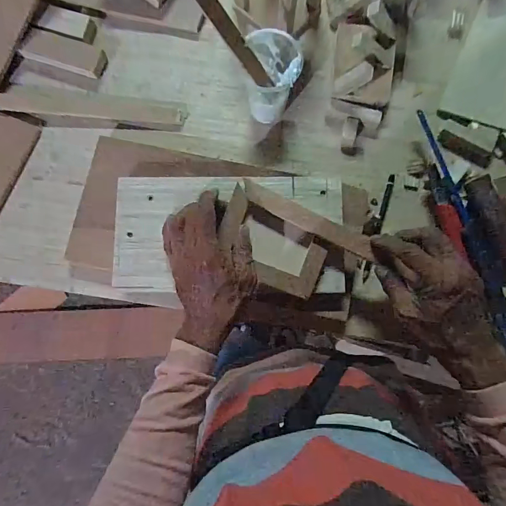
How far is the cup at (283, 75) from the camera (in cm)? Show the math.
Edge pixels: (272, 28), (274, 123)
Actual span ~ 11.2 cm
Span in the image = sqrt((274 - 272)**2 + (123 - 28)**2) = 95 px
Focal length ~ 360 px
Distance from the camera = focal length * actual span / span in the image = 360 * 11.2 / 95 = 42.4 cm
